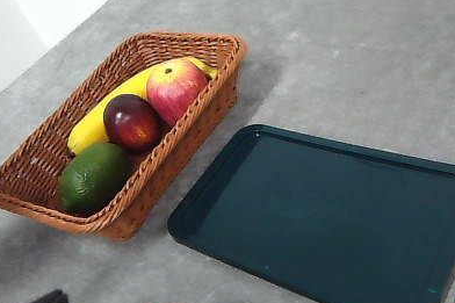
**Which image half, right or left, should the arm drop a lid in so it is on the other side from the part of the brown wicker basket located at column 23, row 187?
A: left
B: right**
B: right

**Suppose the left side of the image were blacked out. Would the part of the brown wicker basket located at column 23, row 187 be hidden?
A: yes
B: no**
A: yes

